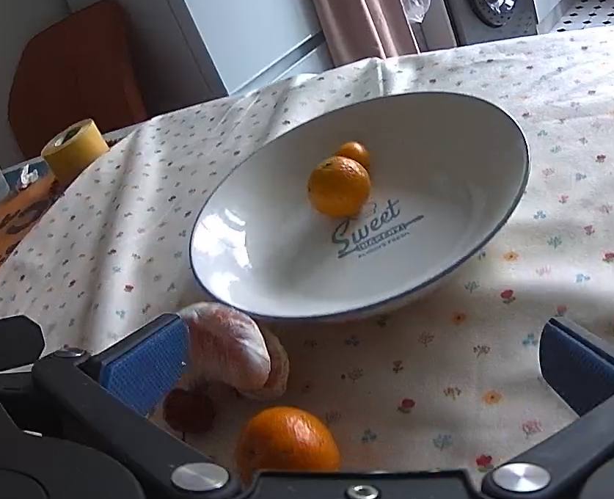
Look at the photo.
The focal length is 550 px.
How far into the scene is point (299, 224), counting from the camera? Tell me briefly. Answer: Point (299, 224) is at a depth of 366 millimetres.
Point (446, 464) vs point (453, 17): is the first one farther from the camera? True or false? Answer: False.
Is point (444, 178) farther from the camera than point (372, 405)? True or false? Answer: True.
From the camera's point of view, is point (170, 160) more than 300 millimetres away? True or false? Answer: True.
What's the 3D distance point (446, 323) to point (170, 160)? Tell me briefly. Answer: The Euclidean distance from point (446, 323) to point (170, 160) measures 387 millimetres.
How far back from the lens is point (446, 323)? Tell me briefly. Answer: The distance between the lens and point (446, 323) is 263 millimetres.
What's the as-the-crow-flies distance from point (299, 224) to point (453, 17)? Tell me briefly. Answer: Point (299, 224) and point (453, 17) sit about 1528 millimetres from each other.
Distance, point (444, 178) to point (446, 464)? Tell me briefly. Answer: The estimated distance from point (446, 464) to point (444, 178) is 189 millimetres.
